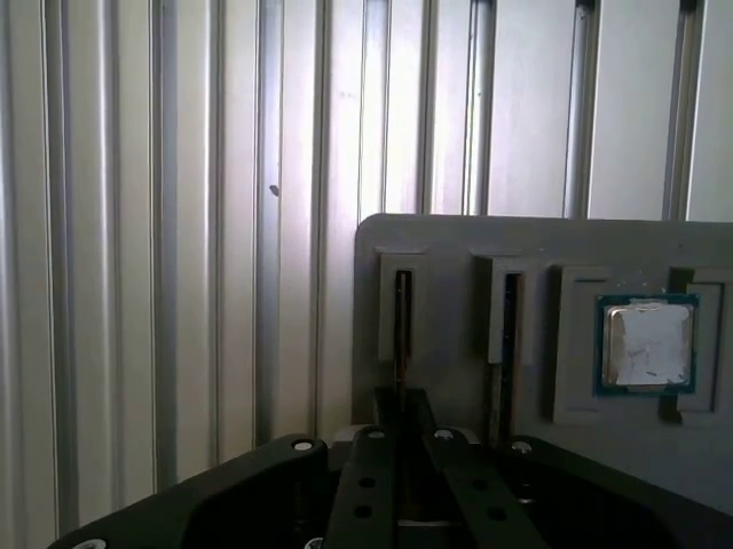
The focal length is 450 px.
Operator: Would lifting the square processor chip near [645, 336] straight up in the picture leave it on the right side of the image? Answer in JSON.
Robot: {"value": "yes"}
Operator: Splitting the photo down the middle, which half would be safe to throw away if the square processor chip near [645, 336] is needed, right or left? Answer in JSON.
Robot: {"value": "left"}
